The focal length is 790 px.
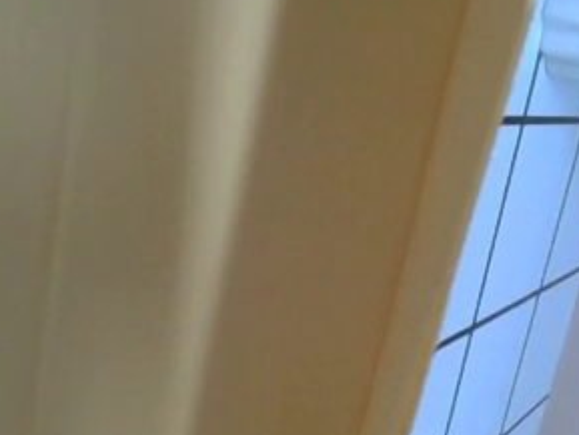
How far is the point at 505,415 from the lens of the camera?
47.7 cm

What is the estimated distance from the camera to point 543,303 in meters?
0.47

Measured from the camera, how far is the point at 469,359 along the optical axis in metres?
0.39

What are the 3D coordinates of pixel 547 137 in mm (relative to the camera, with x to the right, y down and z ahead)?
(126, -39, 386)

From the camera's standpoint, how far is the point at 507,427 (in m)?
0.49

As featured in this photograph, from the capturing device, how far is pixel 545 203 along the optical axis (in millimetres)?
415

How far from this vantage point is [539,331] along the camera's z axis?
481 mm

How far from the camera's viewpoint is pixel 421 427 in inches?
13.99

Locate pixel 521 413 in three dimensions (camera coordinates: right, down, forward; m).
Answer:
(0.154, 0.130, 0.510)

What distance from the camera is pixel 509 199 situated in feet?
1.20

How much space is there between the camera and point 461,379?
38.5 cm
